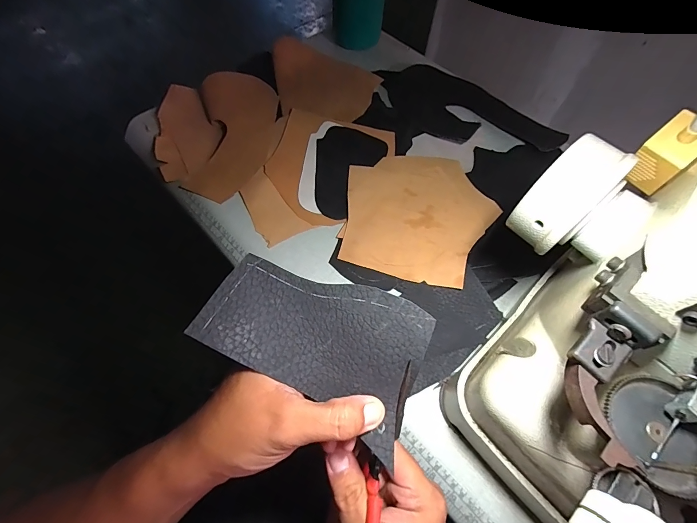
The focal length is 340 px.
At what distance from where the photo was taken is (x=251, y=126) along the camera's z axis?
491 mm

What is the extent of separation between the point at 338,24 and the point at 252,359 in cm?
63.7

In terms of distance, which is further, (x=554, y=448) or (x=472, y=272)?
(x=472, y=272)

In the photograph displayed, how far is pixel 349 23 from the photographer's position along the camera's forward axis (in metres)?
0.62

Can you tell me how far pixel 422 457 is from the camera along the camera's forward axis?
1.086 feet

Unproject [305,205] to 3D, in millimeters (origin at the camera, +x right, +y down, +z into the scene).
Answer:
(-56, -74, 452)

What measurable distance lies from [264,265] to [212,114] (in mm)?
390

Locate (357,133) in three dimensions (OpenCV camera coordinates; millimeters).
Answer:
(14, -184, 491)

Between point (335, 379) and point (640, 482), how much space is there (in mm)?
166

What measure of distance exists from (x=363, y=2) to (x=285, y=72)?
21.8cm

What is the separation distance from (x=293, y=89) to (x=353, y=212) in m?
0.24

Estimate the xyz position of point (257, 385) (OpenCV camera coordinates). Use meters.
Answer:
(-0.058, 0.078, 0.216)

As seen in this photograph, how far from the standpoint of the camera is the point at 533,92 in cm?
104.5

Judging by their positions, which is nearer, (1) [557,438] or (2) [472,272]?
(1) [557,438]

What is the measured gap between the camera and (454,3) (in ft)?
3.58

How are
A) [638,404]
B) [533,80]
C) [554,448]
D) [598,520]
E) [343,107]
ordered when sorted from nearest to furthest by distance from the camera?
1. [598,520]
2. [638,404]
3. [554,448]
4. [343,107]
5. [533,80]

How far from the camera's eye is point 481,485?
314 millimetres

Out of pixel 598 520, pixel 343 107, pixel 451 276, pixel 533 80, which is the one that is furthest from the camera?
pixel 533 80

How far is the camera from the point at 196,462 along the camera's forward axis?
21.2 centimetres

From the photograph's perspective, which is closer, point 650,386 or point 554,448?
point 650,386

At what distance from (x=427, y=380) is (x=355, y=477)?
0.470 feet

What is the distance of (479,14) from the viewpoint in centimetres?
105.5

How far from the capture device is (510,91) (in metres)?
1.09
